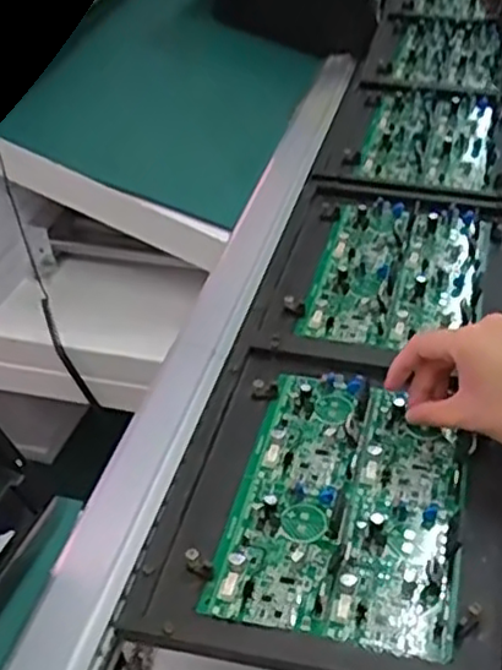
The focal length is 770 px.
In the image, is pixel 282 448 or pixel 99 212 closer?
pixel 282 448

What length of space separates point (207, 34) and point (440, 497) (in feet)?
2.59

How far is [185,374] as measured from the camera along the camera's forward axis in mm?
612

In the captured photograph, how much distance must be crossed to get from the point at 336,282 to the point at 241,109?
0.41 m

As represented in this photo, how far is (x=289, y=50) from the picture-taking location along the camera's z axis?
3.577ft

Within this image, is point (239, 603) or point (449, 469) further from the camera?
point (449, 469)

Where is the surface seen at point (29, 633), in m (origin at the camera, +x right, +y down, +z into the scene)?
(-0.130, 0.175, 0.446)

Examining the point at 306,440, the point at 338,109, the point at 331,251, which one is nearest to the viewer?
the point at 306,440

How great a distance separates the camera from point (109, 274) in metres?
0.92

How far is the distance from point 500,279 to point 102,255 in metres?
0.46

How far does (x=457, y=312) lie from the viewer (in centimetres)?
64.3

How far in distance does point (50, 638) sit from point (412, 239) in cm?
48.3

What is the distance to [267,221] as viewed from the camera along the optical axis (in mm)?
775

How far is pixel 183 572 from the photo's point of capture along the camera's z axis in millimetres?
468

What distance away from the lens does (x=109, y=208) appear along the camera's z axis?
2.555 feet

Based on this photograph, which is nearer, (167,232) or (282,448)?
(282,448)

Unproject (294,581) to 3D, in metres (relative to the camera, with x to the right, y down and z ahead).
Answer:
(0.026, 0.151, 0.457)

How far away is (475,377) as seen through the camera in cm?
48.5

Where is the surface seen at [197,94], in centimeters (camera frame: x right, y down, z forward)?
(-6.5, -30.3, 104.2)

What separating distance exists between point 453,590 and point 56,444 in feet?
2.29

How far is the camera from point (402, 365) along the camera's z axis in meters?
0.54

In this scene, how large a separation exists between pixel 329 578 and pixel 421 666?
0.249 ft

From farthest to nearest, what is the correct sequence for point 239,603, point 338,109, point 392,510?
point 338,109 → point 392,510 → point 239,603
